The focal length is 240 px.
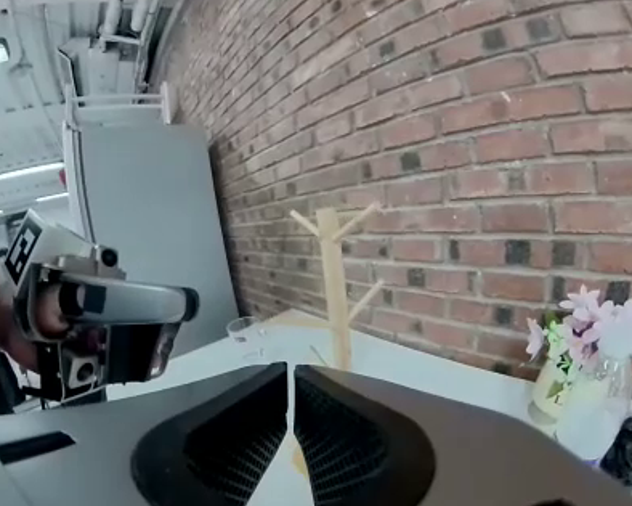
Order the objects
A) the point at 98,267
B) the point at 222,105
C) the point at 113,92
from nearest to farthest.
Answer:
the point at 98,267 < the point at 222,105 < the point at 113,92

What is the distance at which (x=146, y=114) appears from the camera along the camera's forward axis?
3.977 feet

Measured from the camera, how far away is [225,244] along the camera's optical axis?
1.137m

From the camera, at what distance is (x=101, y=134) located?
0.607 metres

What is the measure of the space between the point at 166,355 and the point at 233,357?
0.443 meters

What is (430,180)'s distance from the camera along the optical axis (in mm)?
428

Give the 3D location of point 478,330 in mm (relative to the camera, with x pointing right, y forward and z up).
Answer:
(318, 422, -149)

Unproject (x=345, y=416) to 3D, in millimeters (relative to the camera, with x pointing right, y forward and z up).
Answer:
(11, 73, -54)

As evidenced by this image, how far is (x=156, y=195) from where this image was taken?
775 millimetres

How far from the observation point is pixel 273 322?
762 mm

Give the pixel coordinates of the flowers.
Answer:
(587, 328)

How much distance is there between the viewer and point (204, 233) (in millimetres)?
925

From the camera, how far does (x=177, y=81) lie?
1209mm

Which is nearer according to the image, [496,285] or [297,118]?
[496,285]

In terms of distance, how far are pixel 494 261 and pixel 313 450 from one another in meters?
0.434

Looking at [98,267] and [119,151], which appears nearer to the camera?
[98,267]

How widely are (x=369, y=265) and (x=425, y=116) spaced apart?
1.121 feet

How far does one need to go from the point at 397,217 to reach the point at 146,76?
2654mm
